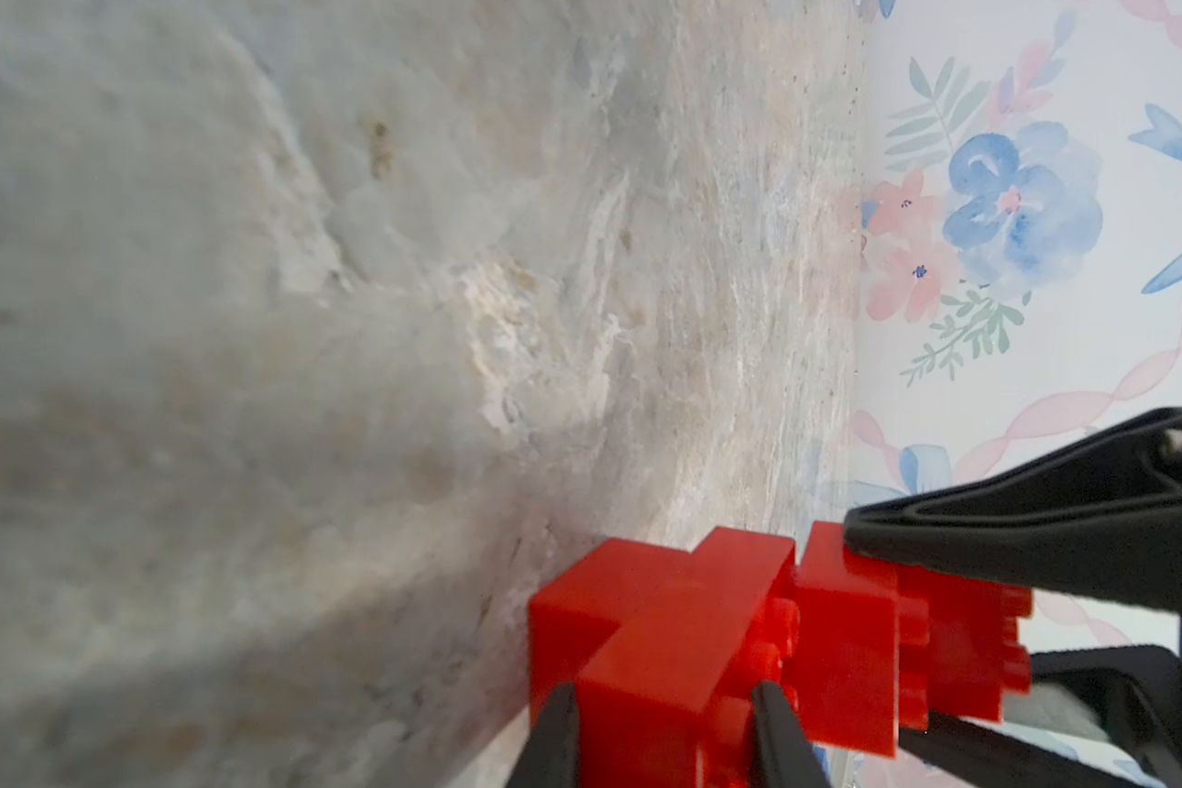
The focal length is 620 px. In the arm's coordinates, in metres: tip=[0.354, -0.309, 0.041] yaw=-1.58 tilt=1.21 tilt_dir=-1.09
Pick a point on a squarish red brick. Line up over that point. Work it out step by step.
Squarish red brick: at (841, 637)
Where the gripper would land: (523, 671)
Offset right in the image ≈ 0.032 m
Offset up in the image ≈ 0.000 m
Image right, in the arm's axes = (cos(yaw), sin(yaw)) = (cos(-1.58), sin(-1.58)) = (-0.009, -1.000)
Image up, in the arm's axes = (-sin(yaw), cos(yaw)) = (1.000, -0.009)
Move = offset right × image right + offset up × image up = 0.032 × (-0.009, -1.000) + 0.000 × (1.000, -0.009) = (0.000, -0.032) m
New position = tip + move = (0.354, -0.309) + (0.000, -0.032) = (0.354, -0.341) m
Distance to move = √(0.000² + (-0.032)²) = 0.032 m
Lined up already (within 0.02 m)? 0.032 ≥ 0.02, so no
